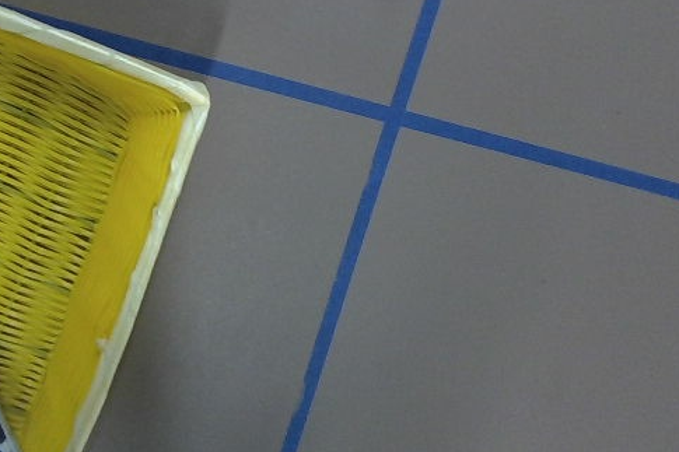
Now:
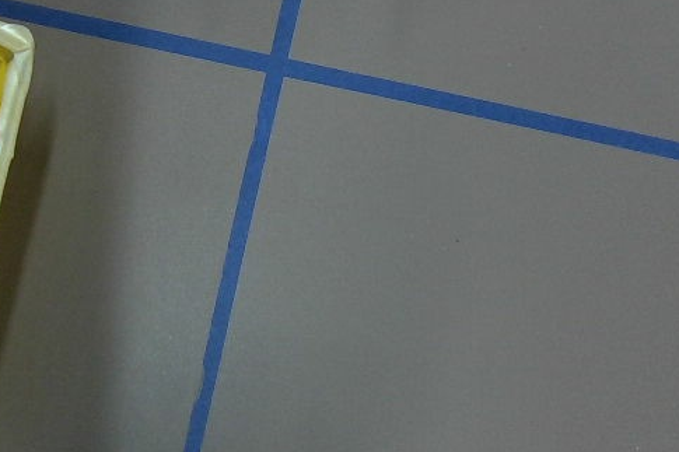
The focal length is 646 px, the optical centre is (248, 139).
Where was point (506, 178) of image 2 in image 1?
[590, 231]
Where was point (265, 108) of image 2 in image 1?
[380, 156]
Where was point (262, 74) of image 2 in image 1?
[380, 123]
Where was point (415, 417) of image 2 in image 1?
[490, 442]
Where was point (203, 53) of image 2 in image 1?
[329, 104]
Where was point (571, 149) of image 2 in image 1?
[651, 208]
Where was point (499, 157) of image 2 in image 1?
[586, 212]
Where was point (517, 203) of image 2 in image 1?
[598, 254]
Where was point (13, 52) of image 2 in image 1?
[190, 105]
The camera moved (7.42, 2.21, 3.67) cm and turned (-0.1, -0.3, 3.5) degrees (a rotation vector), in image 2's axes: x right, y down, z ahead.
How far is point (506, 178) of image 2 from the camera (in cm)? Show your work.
Same point in image 1: (590, 231)
Lens distortion: small
Corrected for the turn = (590, 231) rotated by (0.1, 0.3, -3.5) degrees = (599, 209)
Parallax in x = 599 - 506 = 93 px
Pixels from centre = 599 - 248 = 351 px
Depth = (focal length · move right - pixels from centre · move ahead) / parallax = (646 · 7.42 - 351 · 3.67) / 93 = (4793.32 - 1288.17) / 93 = 3505.15 / 93 = 37.7 cm
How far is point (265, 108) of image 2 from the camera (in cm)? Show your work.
Same point in image 1: (380, 156)
Lens distortion: small
Corrected for the turn = (380, 156) rotated by (0.1, 0.3, -3.5) degrees = (384, 147)
Parallax in x = 384 - 265 = 119 px
Pixels from centre = 384 - 248 = 136 px
Depth = (focal length · move right - pixels from centre · move ahead) / parallax = (646 · 7.42 - 136 · 3.67) / 119 = (4793.32 - 499.12) / 119 = 4294.2 / 119 = 36.1 cm
